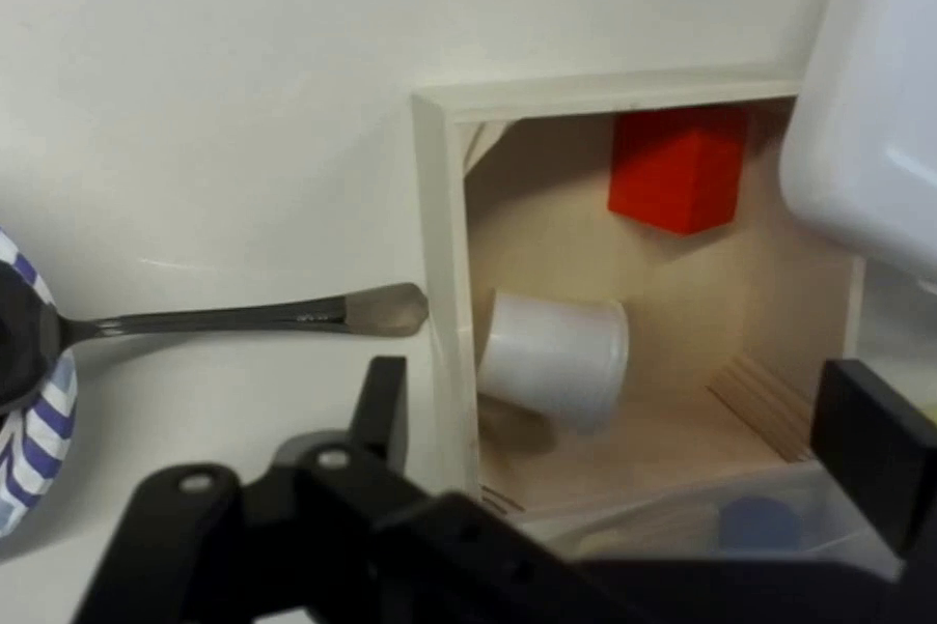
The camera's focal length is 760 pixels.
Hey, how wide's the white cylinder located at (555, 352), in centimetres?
About 4.4 cm
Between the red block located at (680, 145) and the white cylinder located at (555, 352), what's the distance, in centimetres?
About 7.8 cm
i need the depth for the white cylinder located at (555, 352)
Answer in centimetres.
About 24.0 cm
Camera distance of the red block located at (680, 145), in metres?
About 0.245 m
